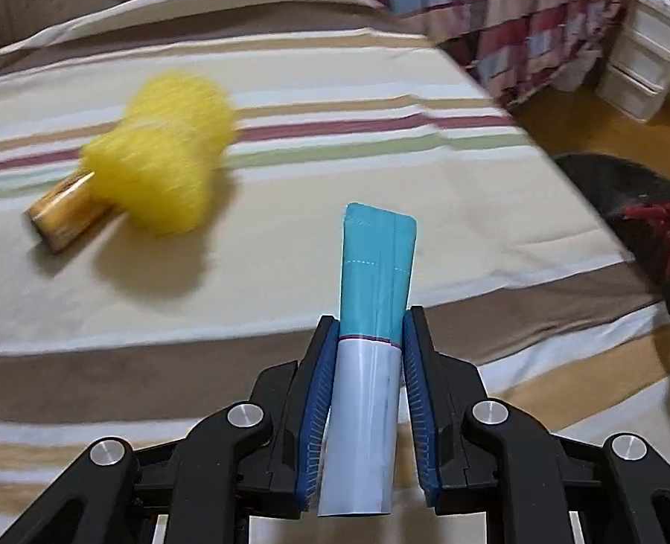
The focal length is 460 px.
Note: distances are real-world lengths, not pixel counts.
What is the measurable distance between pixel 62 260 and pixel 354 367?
0.461ft

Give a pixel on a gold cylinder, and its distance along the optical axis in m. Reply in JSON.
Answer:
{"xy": [63, 218], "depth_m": 0.166}

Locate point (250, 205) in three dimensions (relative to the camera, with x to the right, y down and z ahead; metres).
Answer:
(-0.038, -0.029, 0.201)

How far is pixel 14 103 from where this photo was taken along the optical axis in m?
0.242

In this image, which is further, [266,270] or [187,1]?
[187,1]

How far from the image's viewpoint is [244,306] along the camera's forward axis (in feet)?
0.558

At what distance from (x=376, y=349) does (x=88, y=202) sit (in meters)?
0.140

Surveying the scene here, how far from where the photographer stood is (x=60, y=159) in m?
0.212

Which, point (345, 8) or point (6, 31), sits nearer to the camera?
point (345, 8)

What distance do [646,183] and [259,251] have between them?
38.9 centimetres

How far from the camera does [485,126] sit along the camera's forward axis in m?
0.252

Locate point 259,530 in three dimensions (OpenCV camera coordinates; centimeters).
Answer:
(-2.4, 7.9, 12.2)

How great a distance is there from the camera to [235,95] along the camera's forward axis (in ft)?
0.833

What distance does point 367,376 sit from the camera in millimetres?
109

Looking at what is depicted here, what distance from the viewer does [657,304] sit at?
0.585 ft

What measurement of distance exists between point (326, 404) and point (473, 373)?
0.034 meters

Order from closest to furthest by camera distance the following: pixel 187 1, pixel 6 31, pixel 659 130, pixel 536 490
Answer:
pixel 536 490 < pixel 187 1 < pixel 6 31 < pixel 659 130

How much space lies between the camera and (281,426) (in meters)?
0.081

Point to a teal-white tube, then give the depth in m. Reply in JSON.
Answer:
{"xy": [374, 296], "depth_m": 0.122}
